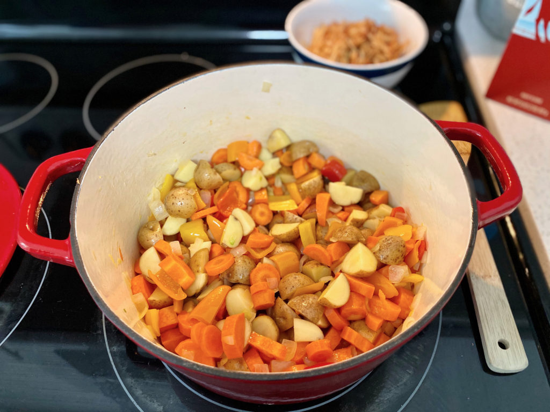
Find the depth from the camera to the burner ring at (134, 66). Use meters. About 0.628 m
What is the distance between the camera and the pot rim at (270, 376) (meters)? About 0.326 m
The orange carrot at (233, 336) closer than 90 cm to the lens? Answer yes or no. Yes
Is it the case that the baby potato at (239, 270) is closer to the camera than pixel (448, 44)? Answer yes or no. Yes
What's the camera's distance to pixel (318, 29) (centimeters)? About 60.7 cm
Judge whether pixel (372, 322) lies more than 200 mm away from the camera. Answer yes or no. Yes
